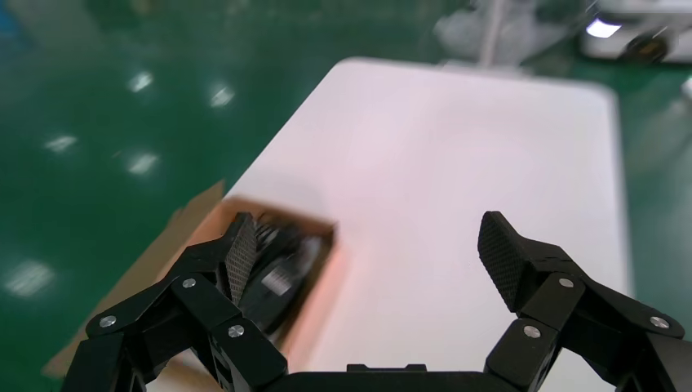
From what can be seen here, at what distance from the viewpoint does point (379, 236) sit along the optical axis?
495mm

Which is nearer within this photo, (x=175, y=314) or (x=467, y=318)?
(x=175, y=314)

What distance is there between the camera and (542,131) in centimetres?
59.9

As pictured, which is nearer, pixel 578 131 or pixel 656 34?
pixel 578 131

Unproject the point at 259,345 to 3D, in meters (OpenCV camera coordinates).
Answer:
(-0.020, 0.034, 0.082)

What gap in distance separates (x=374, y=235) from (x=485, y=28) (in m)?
1.46

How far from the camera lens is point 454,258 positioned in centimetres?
46.2

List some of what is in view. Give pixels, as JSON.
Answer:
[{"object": "box", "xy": [313, 302]}]

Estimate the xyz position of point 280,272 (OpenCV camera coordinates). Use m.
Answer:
(-0.087, 0.094, 0.464)

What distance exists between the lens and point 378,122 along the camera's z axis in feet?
2.14

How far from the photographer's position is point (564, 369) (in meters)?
0.36

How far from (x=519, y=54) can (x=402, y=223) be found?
59.00 inches

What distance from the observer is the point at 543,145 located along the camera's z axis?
0.58 meters

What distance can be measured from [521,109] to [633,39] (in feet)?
4.37

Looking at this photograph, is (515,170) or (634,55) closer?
(515,170)

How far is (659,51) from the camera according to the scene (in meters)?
1.48

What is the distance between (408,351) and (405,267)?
0.346 ft

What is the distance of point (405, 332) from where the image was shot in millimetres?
408
